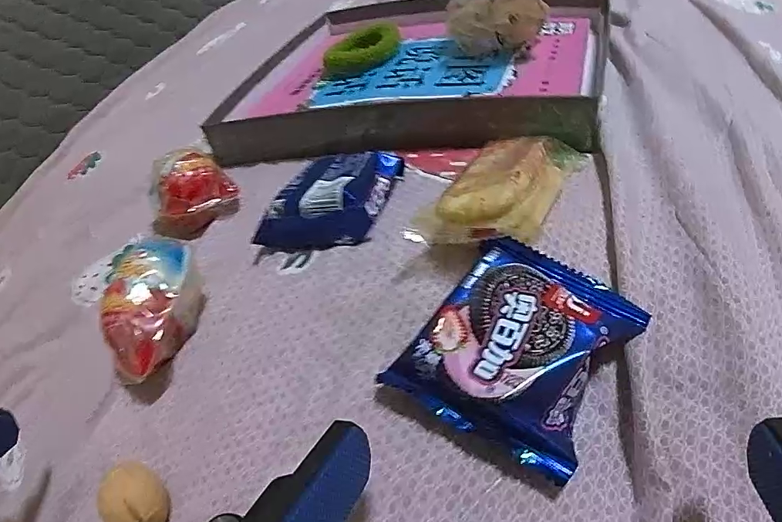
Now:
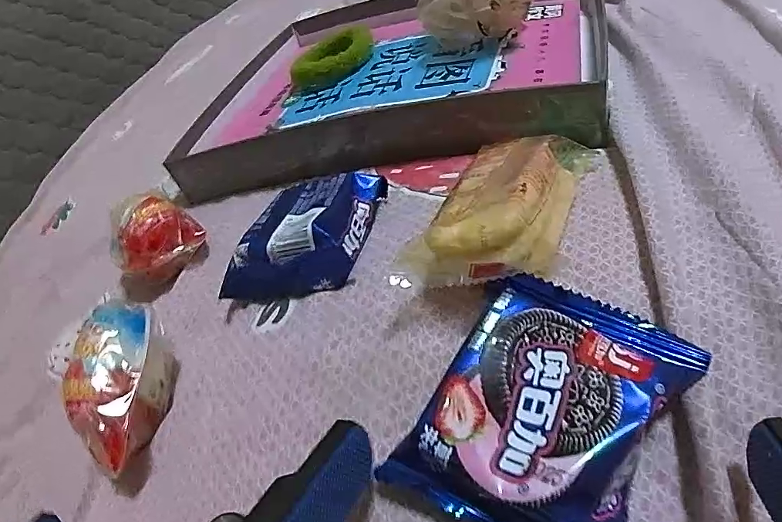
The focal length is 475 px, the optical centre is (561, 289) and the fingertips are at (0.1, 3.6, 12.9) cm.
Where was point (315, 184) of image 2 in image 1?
[344, 158]
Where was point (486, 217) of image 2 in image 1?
[486, 193]
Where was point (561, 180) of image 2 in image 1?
[549, 173]
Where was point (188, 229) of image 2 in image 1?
[224, 185]
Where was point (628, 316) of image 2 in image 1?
[588, 279]
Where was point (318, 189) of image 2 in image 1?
[346, 162]
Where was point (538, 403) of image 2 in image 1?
[509, 331]
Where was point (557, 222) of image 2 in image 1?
[542, 206]
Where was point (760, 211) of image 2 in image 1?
[713, 213]
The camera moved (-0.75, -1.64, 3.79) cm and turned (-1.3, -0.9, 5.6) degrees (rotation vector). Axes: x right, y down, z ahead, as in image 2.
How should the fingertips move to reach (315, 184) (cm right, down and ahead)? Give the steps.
In image 1: (344, 158)
Lens distortion: large, but it mostly cancels out here
With the camera's turn undone = (344, 158) rotated by (1.3, 0.9, -5.6) degrees = (339, 169)
Parallax in x = 339 − 315 = 24 px
Pixels from centre = 339 − 561 = -222 px
Depth = (focal length × move right − pixels from centre × move ahead) ÷ parallax = (475 × (-0.75) − (-222) × 3.79) ÷ 24 = (-356.25 − (-841.38)) ÷ 24 = 485.13 ÷ 24 = 20.2 cm
Right of the camera ≈ -11.8 cm
Down from the camera ≈ -5.0 cm
From the fingertips = (right, down, depth) − fingertips = (-11.8, -5.0, 20.2) − (0.1, 3.6, 12.9) = (-11.9, -8.6, 7.3) cm
Would the fingertips close on that exact spot? no
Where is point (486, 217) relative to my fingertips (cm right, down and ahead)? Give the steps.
In image 1: (486, 193)
Lens distortion: small
With the camera's turn undone = (486, 193) rotated by (1.3, 0.9, -5.6) degrees = (484, 189)
Parallax in y = 189 − 217 = -28 px
Pixels from centre = 189 − 289 = -100 px
Depth = (focal length × move down − pixels from centre × move ahead) ÷ parallax = (475 × (-1.64) − (-100) × 3.79) ÷ (-28) = (-779 − (-379)) ÷ (-28) = -400 ÷ (-28) = 14.3 cm
Right of the camera = (x − centre x) × depth ÷ focal length = (486 − 561) × 14.3 ÷ 475 = -2.3 cm
Down from the camera = (y − centre y) × depth ÷ focal length = (217 − 289) × 14.3 ÷ 475 = -2.2 cm
From the fingertips = (right, down, depth) − fingertips = (-2.3, -2.2, 14.3) − (0.1, 3.6, 12.9) = (-2.4, -5.8, 1.4) cm
Would the fingertips close on that exact spot? no
